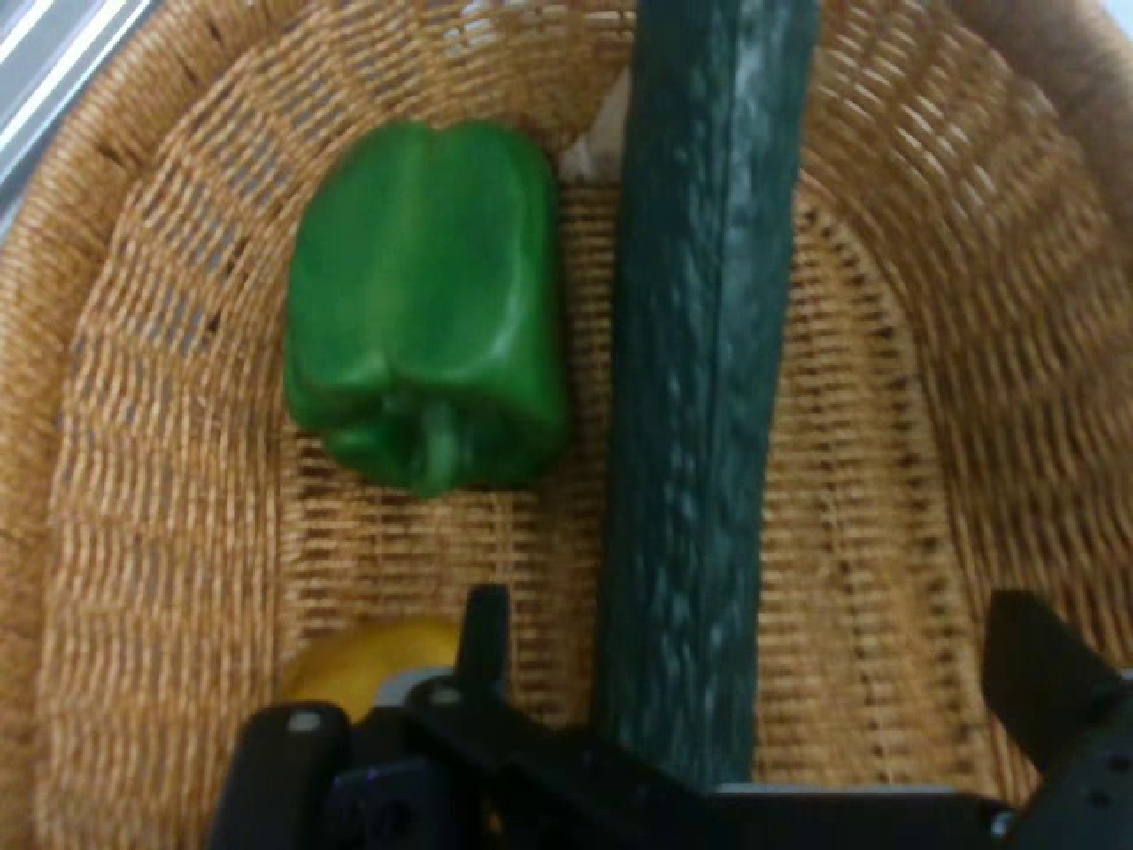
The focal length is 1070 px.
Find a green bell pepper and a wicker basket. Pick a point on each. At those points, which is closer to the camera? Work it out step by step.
Green bell pepper: pixel (425, 328), depth ≈ 23.0 cm
Wicker basket: pixel (160, 530), depth ≈ 26.8 cm
Comparison: 23.0 < 26.8
Closer to the camera: green bell pepper
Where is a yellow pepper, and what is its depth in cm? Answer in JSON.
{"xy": [362, 666], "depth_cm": 22.9}
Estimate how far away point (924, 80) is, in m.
0.268
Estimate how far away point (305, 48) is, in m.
0.286
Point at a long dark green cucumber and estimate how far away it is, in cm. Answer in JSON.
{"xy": [700, 355], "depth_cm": 21.4}
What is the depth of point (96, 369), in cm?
26.1
